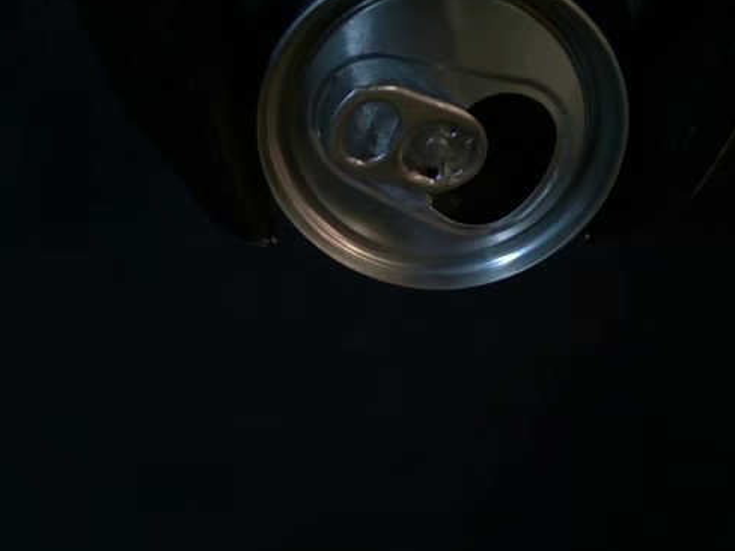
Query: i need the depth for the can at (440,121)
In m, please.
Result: Approximately 0.079 metres.
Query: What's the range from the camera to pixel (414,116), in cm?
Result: Approximately 7.8 centimetres.
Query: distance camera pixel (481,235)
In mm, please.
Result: Approximately 93 millimetres.
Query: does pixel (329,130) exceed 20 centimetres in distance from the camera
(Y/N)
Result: N.
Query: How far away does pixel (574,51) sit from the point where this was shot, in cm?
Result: Approximately 7.5 centimetres.
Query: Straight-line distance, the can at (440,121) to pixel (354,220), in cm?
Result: Approximately 2.2 centimetres.
